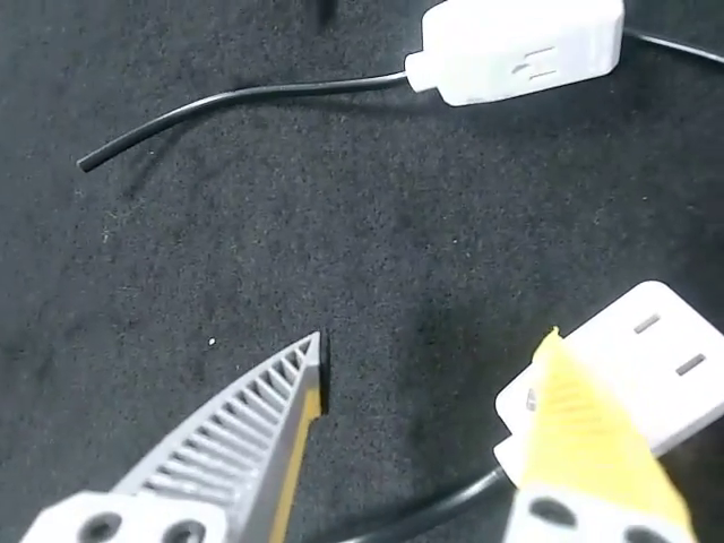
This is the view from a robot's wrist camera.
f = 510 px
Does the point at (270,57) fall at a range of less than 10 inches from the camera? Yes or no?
Yes
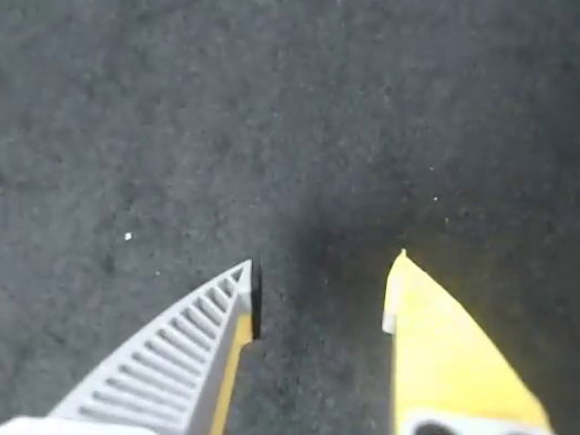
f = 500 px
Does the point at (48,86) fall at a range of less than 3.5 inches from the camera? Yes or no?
No
